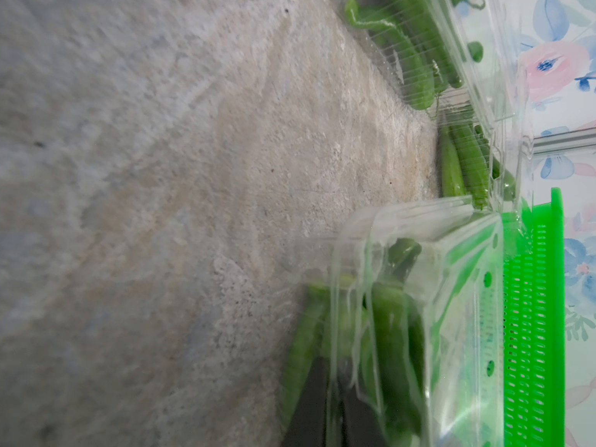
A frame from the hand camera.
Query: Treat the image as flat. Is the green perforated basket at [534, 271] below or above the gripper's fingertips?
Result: above
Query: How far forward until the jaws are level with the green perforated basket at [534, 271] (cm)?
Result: about 18.2 centimeters
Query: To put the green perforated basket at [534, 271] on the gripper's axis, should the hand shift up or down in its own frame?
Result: down
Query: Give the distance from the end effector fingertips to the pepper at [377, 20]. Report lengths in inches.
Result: about 6.9 inches
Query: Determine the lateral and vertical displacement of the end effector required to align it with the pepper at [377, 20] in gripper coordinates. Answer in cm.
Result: right: 2.6 centimeters / up: 11.8 centimeters
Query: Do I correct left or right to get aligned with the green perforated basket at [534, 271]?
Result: right
